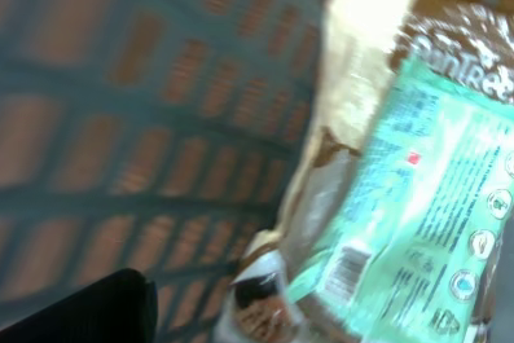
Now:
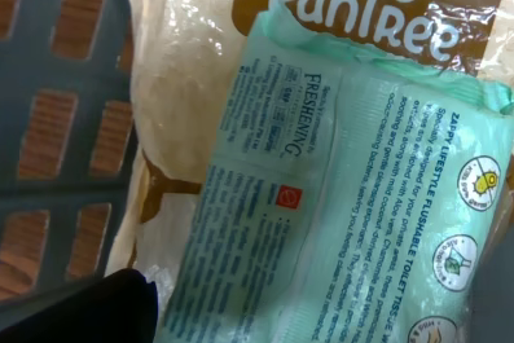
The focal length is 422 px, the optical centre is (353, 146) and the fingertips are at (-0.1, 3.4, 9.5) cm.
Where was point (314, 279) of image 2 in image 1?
[420, 203]
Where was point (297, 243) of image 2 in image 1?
[414, 183]
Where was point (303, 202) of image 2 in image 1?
[421, 161]
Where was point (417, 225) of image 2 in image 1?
[480, 182]
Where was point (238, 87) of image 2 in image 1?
[392, 98]
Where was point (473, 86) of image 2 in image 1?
out of view
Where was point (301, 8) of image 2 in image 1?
[427, 60]
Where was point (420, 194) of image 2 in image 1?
[484, 166]
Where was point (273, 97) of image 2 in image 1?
[410, 105]
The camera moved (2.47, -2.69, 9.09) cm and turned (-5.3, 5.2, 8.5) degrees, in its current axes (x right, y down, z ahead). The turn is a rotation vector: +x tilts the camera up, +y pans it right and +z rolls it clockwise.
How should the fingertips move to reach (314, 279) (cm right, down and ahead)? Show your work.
In image 1: (420, 203)
Lens distortion: small
Without the rotation = (420, 203) rotated by (5.3, -5.2, -8.5) degrees = (386, 156)
Disparity in y = 156 − 279 = -123 px
Pixels from centre = 156 − 146 = 10 px
Depth = (focal length × move down − pixels from centre × move ahead) ÷ disparity = (422 × (-2.69) − 10 × 9.09) ÷ (-123) = (-1135.18 − 90.9) ÷ (-123) = -1226.08 ÷ (-123) = 10.0 cm
Right of the camera = (x − centre x) × depth ÷ focal length = (314 − 353) × 10.0 ÷ 422 = -0.9 cm
Down from the camera = (y − centre y) × depth ÷ focal length = (279 − 146) × 10.0 ÷ 422 = 3.2 cm
From the fingertips = (right, down, depth) − fingertips = (-0.9, 3.2, 10.0) − (-0.1, 3.4, 9.5) = (-0.8, -0.2, 0.5) cm
Between the fingers? maybe
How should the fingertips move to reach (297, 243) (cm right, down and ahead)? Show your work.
In image 1: (414, 183)
Lens distortion: small
Without the rotation = (414, 183) rotated by (5.3, -5.2, -8.5) degrees = (377, 137)
Disparity in y = 137 − 243 = -106 px
Pixels from centre = 137 − 146 = -9 px
Depth = (focal length × move down − pixels from centre × move ahead) ÷ disparity = (422 × (-2.69) − (-9) × 9.09) ÷ (-106) = (-1135.18 − (-81.81)) ÷ (-106) = -1053.37 ÷ (-106) = 9.9 cm
Right of the camera = (x − centre x) × depth ÷ focal length = (297 − 353) × 9.9 ÷ 422 = -1.3 cm
Down from the camera = (y − centre y) × depth ÷ focal length = (243 − 146) × 9.9 ÷ 422 = 2.3 cm
From the fingertips = (right, down, depth) − fingertips = (-1.3, 2.3, 9.9) − (-0.1, 3.4, 9.5) = (-1.2, -1.1, 0.4) cm
Between the fingers? maybe
